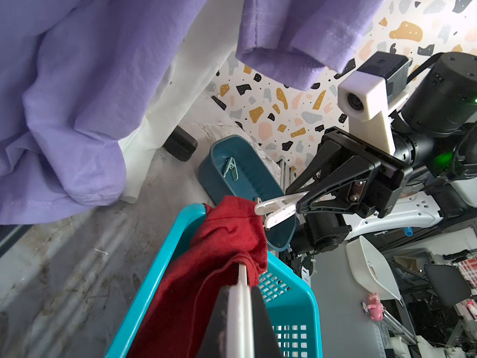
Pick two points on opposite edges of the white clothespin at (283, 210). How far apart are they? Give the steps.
Physical size ≈ 2.2 cm
Edges: (279, 197), (287, 218)
Apparent size = √((287 − 279)² + (218 − 197)²) = 22 px
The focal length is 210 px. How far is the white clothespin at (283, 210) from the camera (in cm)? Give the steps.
Distance = focal length × physical size / apparent size = 210 × 2.2 / 22 = 21.0 cm
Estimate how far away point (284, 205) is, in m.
0.213
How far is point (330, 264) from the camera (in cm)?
65.8
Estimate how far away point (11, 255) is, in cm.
20.1
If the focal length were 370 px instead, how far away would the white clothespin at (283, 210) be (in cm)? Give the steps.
Distance = focal length × physical size / apparent size = 370 × 2.2 / 22 = 37.0 cm
